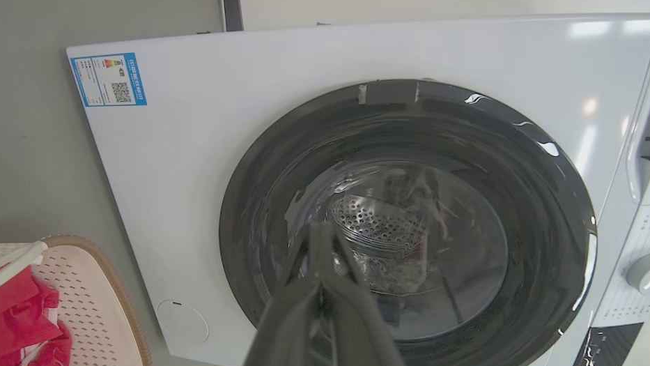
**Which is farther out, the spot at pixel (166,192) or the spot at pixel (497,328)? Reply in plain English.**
Of the spot at pixel (166,192) and the spot at pixel (497,328), the more remote from the camera is the spot at pixel (166,192).

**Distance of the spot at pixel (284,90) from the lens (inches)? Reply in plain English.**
The distance from the camera to the spot at pixel (284,90) is 16.8 inches.

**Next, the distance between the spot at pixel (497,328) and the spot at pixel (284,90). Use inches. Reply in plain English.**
As the crow flies, the spot at pixel (497,328) to the spot at pixel (284,90) is 16.7 inches.

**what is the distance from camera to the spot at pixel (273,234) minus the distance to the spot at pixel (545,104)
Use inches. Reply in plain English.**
Subtracting the depth of the spot at pixel (545,104) from that of the spot at pixel (273,234) gives 4.6 inches.

